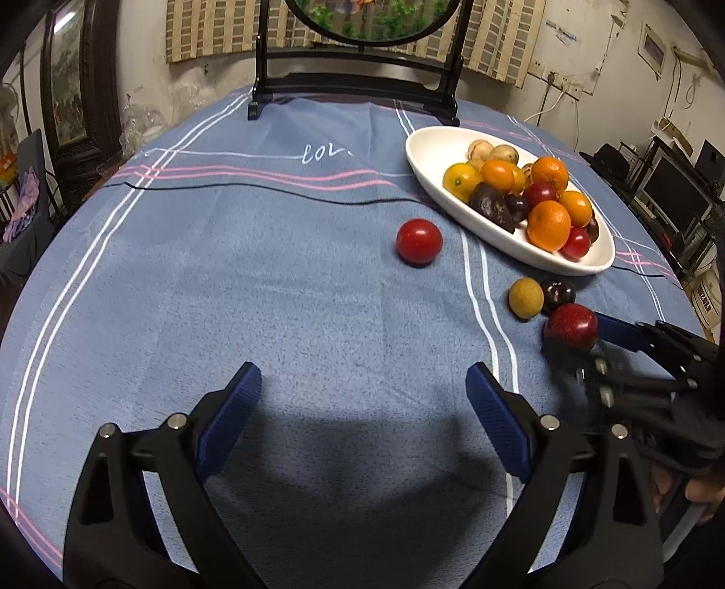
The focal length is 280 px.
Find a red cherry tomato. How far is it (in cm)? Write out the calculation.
Position in the image: (419, 242)
Edges: (396, 241), (442, 241)
Apparent size = 442 - 396 = 46 px
True size ≈ 3.1 cm
Depth = focal length * true size / apparent size = 280 * 3.1 / 46 = 18.9 cm
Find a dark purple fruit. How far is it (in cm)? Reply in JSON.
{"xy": [560, 293], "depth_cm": 16.2}
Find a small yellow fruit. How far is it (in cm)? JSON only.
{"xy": [524, 293], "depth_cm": 16.1}
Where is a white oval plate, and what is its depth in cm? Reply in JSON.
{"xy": [431, 148], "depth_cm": 28.4}
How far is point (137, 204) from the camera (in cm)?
18.9
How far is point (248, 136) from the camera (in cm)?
29.5
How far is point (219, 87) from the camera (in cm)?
84.1
